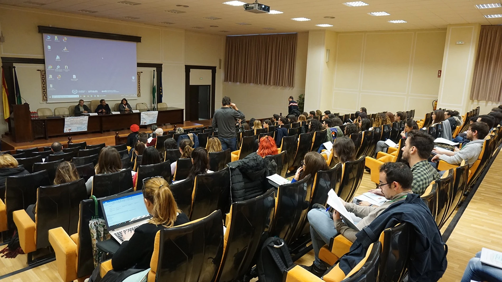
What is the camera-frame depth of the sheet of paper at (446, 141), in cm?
554.3
